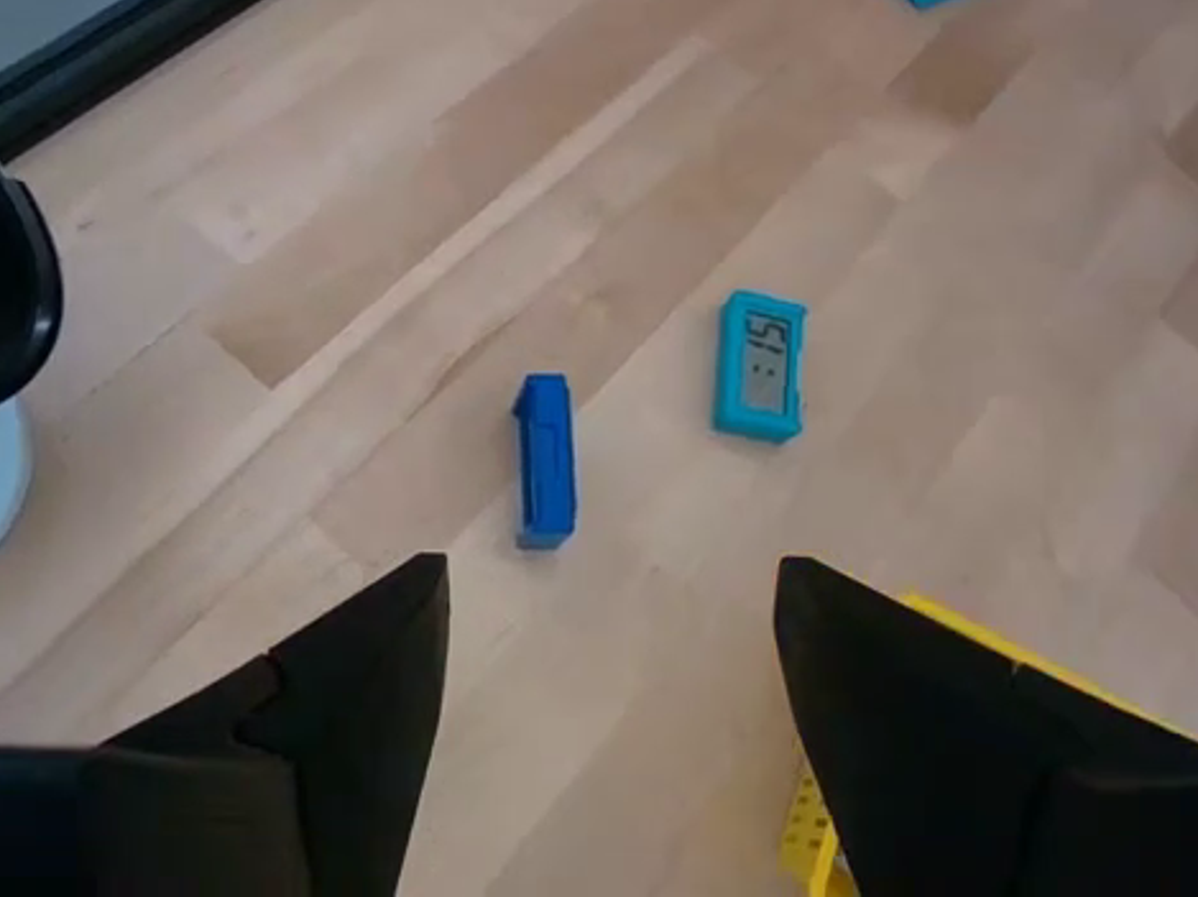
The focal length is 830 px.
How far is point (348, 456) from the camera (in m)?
0.330
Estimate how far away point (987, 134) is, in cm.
45.1
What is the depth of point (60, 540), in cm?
29.9
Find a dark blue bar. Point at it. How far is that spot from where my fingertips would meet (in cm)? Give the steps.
Where the fingertips would meet: pixel (610, 590), depth: about 11.0 cm
Dark blue bar: pixel (545, 458), depth: about 31.5 cm
Forward = object depth - fingertip depth = 31.5 - 11.0 = 20.5 cm
Right of the fingertips: about -0.6 cm
Down from the fingertips: about -1.4 cm
Distance = sqrt(forward^2 + right^2 + down^2) = sqrt(20.5^2 + (-0.6)^2 + (-1.4)^2) = 20.6 cm
